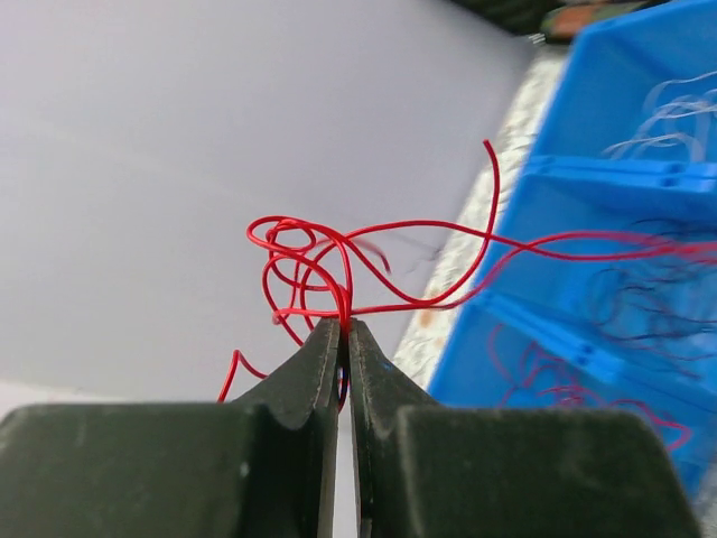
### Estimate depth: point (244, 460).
3.1 centimetres

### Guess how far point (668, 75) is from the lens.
45.2 centimetres

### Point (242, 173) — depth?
66.6 centimetres

